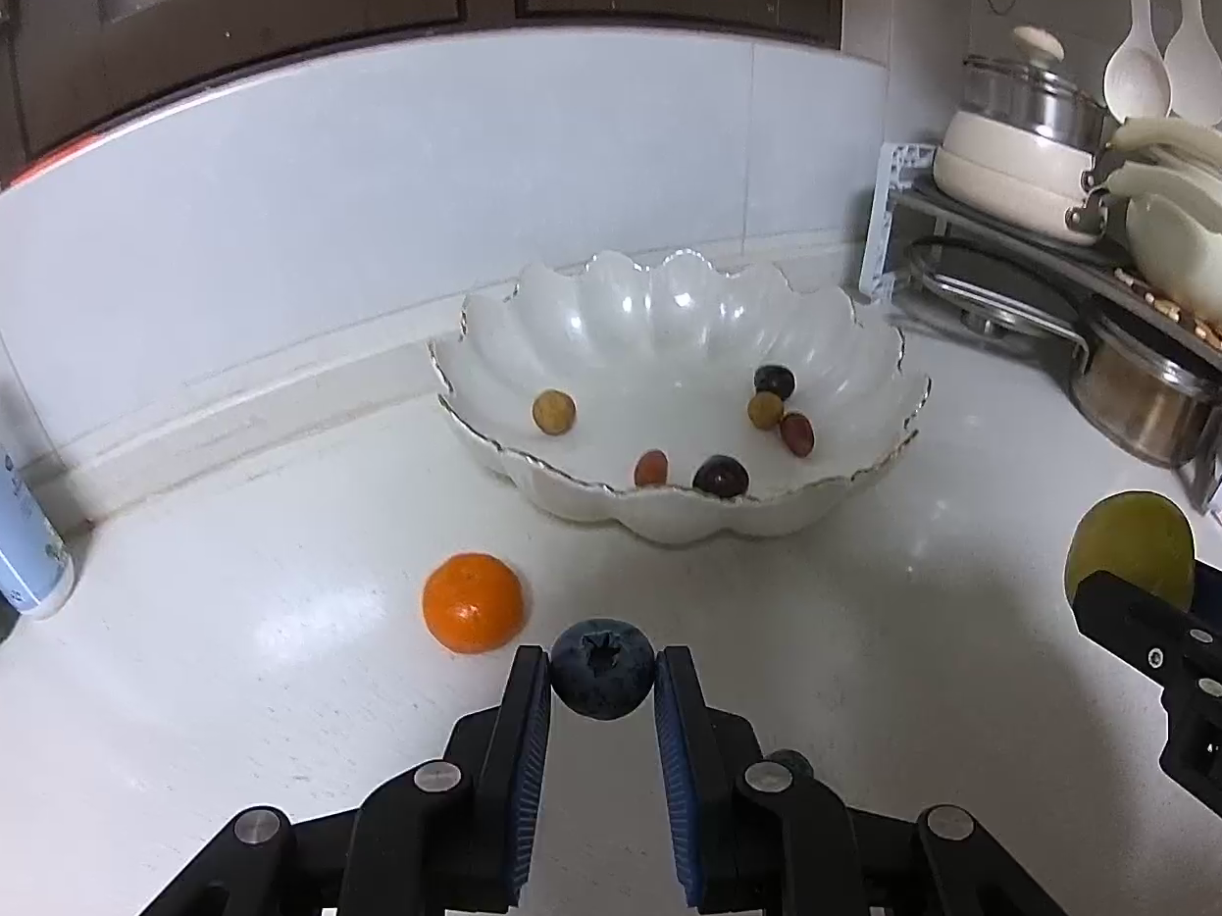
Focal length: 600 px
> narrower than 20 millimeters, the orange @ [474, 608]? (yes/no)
no
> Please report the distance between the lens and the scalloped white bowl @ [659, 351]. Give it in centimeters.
Roughly 42.8 centimeters from the viewpoint.
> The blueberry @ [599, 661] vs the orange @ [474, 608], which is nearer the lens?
The blueberry is closer to the camera.
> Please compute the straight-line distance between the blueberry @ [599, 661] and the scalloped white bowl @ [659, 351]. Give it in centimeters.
It comes to 34.3 centimeters.
